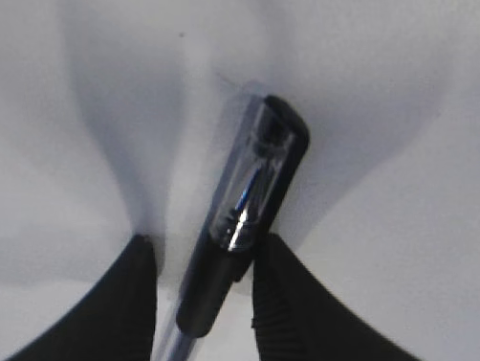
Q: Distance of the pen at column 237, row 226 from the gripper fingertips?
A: around 0.7 inches
